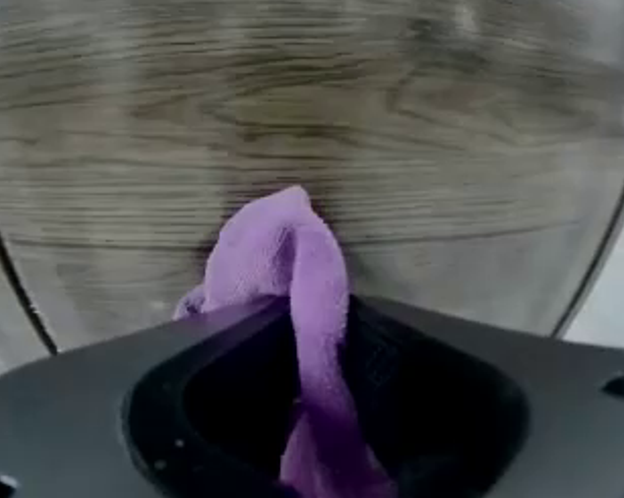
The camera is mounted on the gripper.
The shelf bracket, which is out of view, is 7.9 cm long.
Input: From where this photo was taken, how far away is the cloth at (301, 301), in meters? Round it.
Output: 0.10 metres.
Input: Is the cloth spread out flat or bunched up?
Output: The cloth is bunched up.
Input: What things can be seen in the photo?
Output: A purple cloth, a wood-grain surface and the dark gripper are in view.
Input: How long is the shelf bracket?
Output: The shelf bracket is 7.9 cm long.
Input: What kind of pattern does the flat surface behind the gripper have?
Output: Wood-grain
